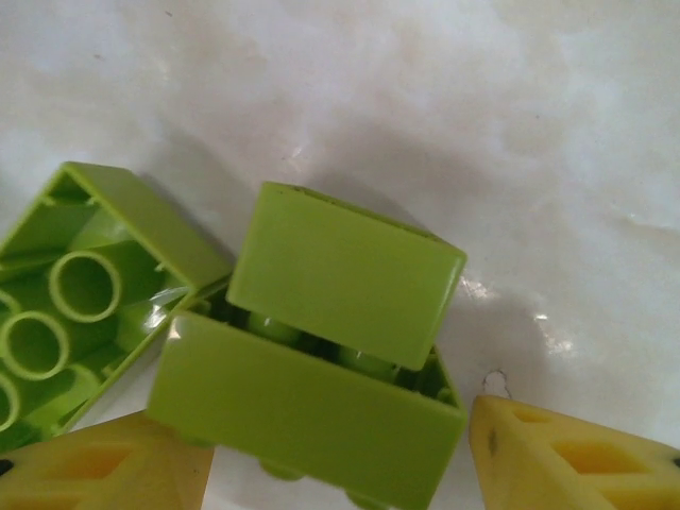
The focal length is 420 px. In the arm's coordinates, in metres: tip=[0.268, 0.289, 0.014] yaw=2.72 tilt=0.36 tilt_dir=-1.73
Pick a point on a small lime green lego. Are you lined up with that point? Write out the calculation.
Small lime green lego: at (320, 379)
Where the gripper would land: (343, 417)
Error right in the image: about -0.001 m
Error up in the image: about 0.020 m
Image right, in the arm's axes = (cos(yaw), sin(yaw)) = (cos(2.72), sin(2.72)) = (-0.912, 0.409)
Image up, in the arm's axes = (-sin(yaw), cos(yaw)) = (-0.409, -0.912)
Move = error right * image right + error up * image up = -0.001 * (-0.912, 0.409) + 0.020 * (-0.409, -0.912) = (-0.007, -0.019) m
Goal = tip + move = (0.268, 0.289) + (-0.007, -0.019) = (0.261, 0.270) m
Distance to move = sqrt((-0.007)^2 + (-0.019)^2) = 0.02025 m
Lined up (within 0.02 m)? 0.02025 >= 0.02, so no
